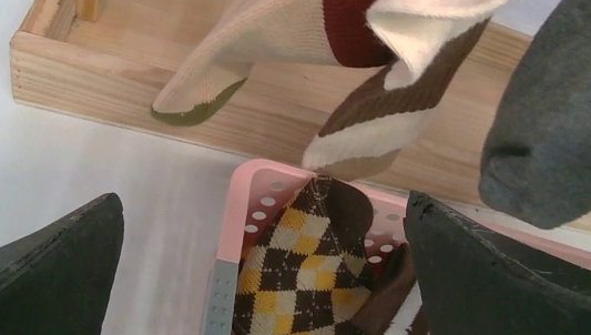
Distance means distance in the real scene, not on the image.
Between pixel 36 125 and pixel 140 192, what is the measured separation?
8.5cm

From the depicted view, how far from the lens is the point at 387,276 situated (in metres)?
0.275

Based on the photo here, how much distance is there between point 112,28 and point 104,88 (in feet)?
0.337

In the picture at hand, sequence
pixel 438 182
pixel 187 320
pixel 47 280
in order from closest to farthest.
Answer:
pixel 47 280 → pixel 187 320 → pixel 438 182

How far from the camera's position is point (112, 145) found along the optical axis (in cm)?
32.6

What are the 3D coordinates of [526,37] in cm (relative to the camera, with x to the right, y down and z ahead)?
(27.1, -15.4, 57.0)

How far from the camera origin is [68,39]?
1.180 feet

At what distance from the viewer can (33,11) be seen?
0.301 meters

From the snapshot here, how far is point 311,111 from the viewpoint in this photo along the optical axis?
347mm

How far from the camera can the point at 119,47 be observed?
1.237ft

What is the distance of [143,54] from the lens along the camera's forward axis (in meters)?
0.382

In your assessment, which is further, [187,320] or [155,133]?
[155,133]

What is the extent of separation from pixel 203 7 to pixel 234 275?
1.016ft

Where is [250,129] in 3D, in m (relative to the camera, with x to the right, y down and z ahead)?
(-0.033, -0.028, 0.343)

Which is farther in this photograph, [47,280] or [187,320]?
[187,320]

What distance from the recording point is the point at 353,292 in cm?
28.0

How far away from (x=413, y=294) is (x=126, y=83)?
219 mm

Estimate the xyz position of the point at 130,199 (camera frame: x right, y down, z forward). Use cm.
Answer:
(-10.9, 2.1, 30.9)

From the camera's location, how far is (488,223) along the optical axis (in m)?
0.395

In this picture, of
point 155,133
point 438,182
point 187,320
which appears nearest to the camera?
point 187,320

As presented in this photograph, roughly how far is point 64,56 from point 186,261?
0.497 feet

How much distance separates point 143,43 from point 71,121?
10.2 centimetres

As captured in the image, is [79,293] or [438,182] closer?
[79,293]
